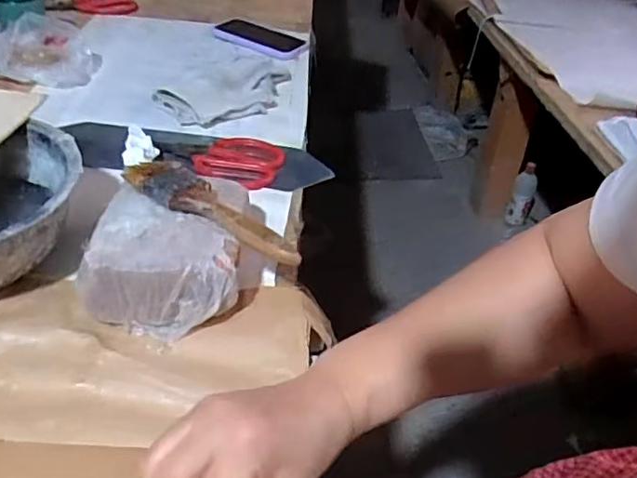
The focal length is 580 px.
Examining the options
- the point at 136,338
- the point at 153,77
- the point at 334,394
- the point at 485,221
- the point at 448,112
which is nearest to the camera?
the point at 334,394

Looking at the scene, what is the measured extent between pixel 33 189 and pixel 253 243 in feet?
0.83

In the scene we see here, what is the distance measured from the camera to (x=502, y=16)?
1575mm

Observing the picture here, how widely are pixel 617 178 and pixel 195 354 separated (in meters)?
0.31

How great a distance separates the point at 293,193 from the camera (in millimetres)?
629

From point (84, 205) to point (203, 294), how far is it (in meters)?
0.27

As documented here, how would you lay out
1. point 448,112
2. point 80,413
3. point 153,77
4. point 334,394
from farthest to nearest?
1. point 448,112
2. point 153,77
3. point 80,413
4. point 334,394

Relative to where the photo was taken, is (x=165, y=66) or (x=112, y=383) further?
(x=165, y=66)

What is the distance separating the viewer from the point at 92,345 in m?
0.44

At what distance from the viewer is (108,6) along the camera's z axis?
43.45 inches

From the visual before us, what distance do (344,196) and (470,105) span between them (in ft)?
2.26

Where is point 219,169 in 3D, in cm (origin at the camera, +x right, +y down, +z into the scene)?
(-11.1, -7.8, 65.7)

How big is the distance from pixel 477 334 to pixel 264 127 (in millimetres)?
470

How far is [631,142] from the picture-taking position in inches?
42.65

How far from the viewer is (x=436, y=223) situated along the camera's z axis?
77.34 inches

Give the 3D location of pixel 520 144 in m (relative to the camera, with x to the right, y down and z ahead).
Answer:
(0.585, -0.274, 1.650)

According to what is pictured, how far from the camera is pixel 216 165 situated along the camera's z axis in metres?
0.66

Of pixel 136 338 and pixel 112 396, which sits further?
pixel 136 338

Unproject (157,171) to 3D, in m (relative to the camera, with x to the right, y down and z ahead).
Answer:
(-0.139, -0.058, 0.505)

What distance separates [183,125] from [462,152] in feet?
4.81

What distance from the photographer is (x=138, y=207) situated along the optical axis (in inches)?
19.23

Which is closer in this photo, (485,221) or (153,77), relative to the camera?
(153,77)

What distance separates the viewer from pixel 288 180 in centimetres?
64.3
